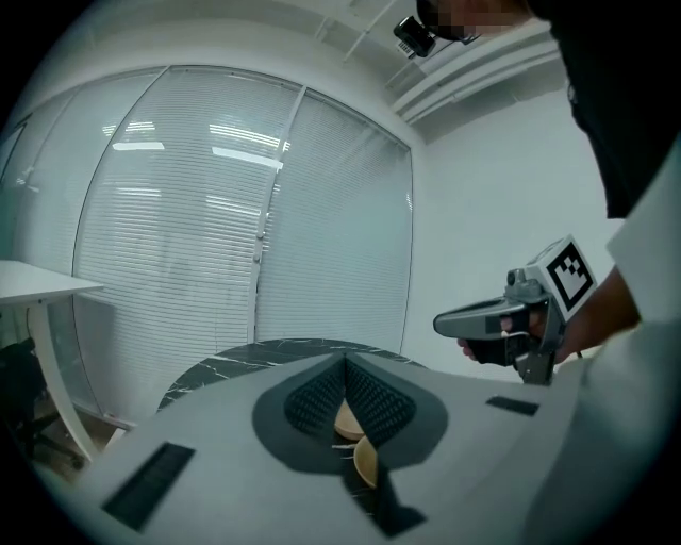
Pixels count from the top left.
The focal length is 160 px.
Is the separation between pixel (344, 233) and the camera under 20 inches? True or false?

False

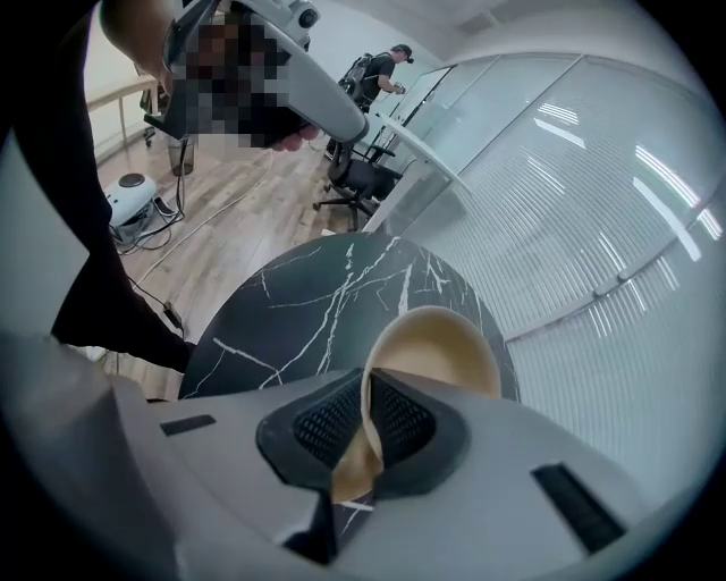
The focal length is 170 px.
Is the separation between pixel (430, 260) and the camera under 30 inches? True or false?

True

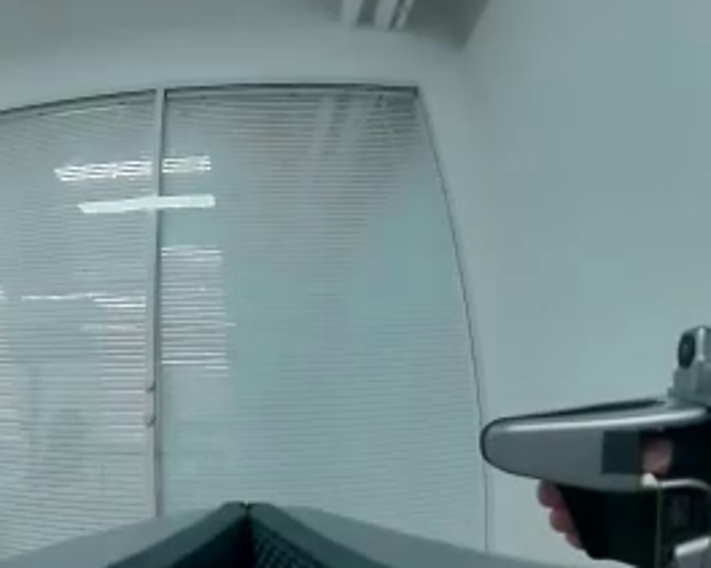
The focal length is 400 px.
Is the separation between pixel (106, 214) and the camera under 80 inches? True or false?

True

